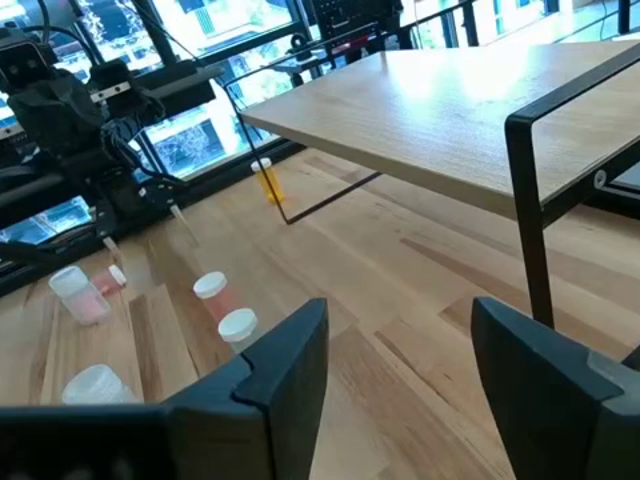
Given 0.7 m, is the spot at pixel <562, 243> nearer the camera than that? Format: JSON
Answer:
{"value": true}
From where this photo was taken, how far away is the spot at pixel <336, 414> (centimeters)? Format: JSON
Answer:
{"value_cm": 28.6}
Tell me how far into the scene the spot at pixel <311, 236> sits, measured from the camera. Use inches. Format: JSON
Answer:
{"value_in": 19.9}
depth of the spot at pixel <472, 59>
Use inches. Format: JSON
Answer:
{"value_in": 13.9}
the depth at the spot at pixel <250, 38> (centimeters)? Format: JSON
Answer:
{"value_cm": 360.4}
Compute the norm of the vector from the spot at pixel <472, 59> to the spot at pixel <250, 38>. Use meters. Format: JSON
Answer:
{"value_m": 3.646}
